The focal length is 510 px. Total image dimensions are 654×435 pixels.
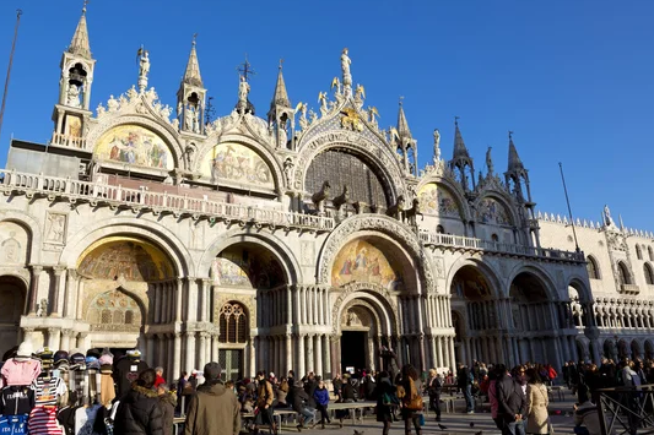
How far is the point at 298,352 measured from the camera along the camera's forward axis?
72.0 feet

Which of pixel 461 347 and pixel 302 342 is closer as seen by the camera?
pixel 302 342

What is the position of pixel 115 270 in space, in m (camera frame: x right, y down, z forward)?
(-8.60, 2.15, 20.38)

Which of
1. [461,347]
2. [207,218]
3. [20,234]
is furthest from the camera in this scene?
[461,347]

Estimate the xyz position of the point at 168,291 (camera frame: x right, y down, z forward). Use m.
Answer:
(-6.49, 3.02, 20.53)

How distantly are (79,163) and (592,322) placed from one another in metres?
32.0

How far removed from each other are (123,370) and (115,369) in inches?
7.8

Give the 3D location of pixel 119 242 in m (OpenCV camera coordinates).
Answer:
(-8.26, 0.98, 19.91)

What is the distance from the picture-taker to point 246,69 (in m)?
30.6

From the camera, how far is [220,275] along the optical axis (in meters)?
22.8

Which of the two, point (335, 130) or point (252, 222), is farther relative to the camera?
point (335, 130)

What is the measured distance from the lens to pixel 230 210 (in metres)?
22.0

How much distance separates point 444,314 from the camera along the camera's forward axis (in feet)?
89.9

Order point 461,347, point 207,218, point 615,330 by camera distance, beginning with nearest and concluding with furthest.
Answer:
point 207,218 < point 461,347 < point 615,330

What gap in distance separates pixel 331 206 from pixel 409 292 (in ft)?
20.6

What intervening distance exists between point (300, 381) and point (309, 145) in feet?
44.9

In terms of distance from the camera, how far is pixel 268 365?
23.1 meters

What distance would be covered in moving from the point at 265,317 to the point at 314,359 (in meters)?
3.06

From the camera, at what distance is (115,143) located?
73.0 ft

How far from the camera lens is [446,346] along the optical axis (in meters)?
26.8

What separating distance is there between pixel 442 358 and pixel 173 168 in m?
16.5

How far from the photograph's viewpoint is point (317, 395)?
14719 millimetres

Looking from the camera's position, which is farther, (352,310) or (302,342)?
(352,310)
